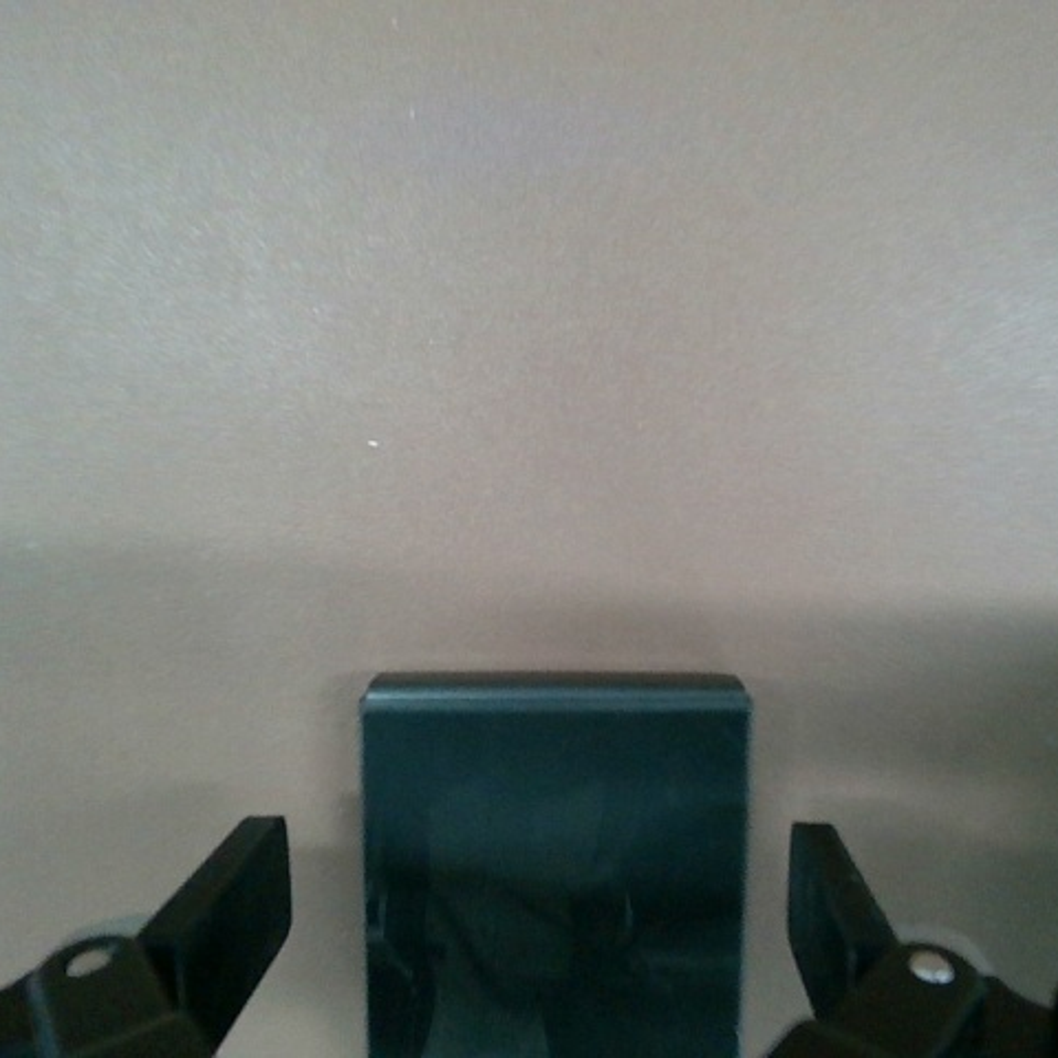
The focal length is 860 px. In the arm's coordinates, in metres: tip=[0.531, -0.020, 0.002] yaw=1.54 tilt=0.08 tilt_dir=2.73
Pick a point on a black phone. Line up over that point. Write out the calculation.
Black phone: at (554, 851)
Going straight down, the gripper lands at: (546, 843)
Offset right in the image ≈ 0.002 m
Offset up in the image ≈ 0.000 m
Image right, in the arm's axes = (cos(yaw), sin(yaw)) = (cos(1.54), sin(1.54)) = (0.031, 1.000)
Image up, in the arm's axes = (-sin(yaw), cos(yaw)) = (-1.000, 0.031)
Move = offset right × image right + offset up × image up = 0.002 × (0.031, 1.000) + 0.000 × (-1.000, 0.031) = (0.000, 0.002) m
Goal = tip + move = (0.531, -0.020) + (0.000, 0.002) = (0.531, -0.018) m
Length of the move = √(0.000² + 0.002²) = 0.002 m
Lined up before the move (within 0.02 m)? 0.002 < 0.02, so yes
